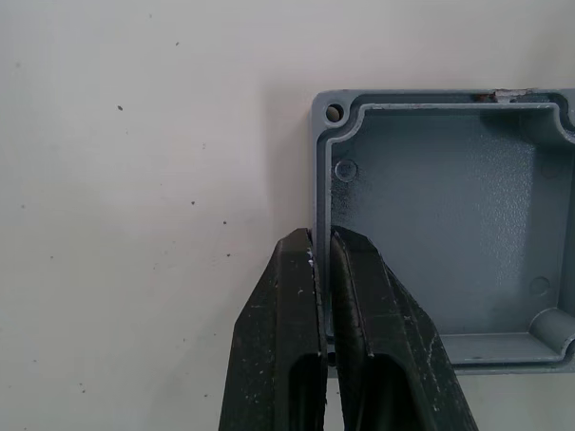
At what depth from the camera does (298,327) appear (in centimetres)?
6.4

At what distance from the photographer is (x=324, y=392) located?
0.207 feet

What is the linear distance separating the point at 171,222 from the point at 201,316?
0.028 m

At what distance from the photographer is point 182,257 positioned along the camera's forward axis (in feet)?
0.343

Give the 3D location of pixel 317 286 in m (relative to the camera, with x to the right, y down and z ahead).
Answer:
(0.006, 0.014, 0.072)

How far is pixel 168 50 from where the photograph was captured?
0.316 feet

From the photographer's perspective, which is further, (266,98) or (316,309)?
(266,98)

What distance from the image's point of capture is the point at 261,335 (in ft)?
0.209

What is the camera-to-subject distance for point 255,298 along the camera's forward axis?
0.232 feet

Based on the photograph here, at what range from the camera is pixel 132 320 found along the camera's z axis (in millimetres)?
106

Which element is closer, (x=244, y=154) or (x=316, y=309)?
(x=316, y=309)

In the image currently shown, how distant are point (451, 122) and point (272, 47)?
50mm

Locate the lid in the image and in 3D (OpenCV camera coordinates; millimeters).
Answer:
[444, 230], at (42, 4, 100)

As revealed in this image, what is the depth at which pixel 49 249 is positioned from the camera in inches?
3.96

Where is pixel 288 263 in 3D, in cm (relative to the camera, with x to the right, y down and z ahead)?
(0.0, 1.0, 7.7)

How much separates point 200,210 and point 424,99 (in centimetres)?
6.3
